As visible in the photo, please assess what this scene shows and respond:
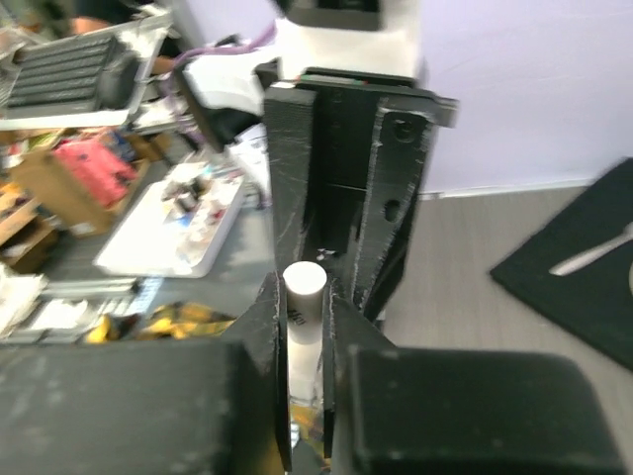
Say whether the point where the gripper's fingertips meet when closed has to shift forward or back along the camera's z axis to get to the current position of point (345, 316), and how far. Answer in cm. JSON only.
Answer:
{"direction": "back", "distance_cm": 5.1}

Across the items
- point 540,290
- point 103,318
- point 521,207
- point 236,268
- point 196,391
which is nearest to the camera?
point 196,391

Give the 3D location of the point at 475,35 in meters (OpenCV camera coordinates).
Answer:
(0.238, -0.305, 0.580)

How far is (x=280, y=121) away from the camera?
159mm

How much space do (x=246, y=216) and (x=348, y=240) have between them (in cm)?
67.2

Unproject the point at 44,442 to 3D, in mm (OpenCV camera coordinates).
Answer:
(-21, 16, 29)

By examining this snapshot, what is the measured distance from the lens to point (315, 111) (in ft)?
0.520

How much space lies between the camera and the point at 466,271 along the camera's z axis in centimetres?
60.8

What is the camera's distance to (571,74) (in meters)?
0.591

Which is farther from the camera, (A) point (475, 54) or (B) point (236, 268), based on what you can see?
(B) point (236, 268)

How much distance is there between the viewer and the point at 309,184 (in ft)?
0.556

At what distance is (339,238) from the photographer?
0.213 m

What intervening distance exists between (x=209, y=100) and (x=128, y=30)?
12.22 inches

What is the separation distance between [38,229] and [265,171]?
2.507 m

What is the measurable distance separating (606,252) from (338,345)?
24.78 inches

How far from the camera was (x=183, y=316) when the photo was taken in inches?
24.93

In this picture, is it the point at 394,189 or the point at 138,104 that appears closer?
the point at 394,189

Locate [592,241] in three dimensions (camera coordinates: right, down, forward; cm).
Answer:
(41.0, 0.7, 57.1)

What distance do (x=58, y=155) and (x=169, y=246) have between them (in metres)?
2.012

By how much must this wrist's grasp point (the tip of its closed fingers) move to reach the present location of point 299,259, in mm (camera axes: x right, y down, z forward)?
(-5, -8, 20)

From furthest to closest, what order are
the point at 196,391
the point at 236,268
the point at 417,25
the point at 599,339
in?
the point at 236,268 → the point at 599,339 → the point at 417,25 → the point at 196,391

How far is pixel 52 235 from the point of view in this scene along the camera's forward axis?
2.421 meters

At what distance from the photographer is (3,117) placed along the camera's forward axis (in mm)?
751

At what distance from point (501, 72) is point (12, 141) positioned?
3214 millimetres

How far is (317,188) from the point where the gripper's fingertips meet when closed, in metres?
0.054

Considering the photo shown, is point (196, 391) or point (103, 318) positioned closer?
point (196, 391)

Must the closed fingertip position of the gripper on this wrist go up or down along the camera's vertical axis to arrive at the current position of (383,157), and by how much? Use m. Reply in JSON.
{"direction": "up", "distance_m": 0.050}
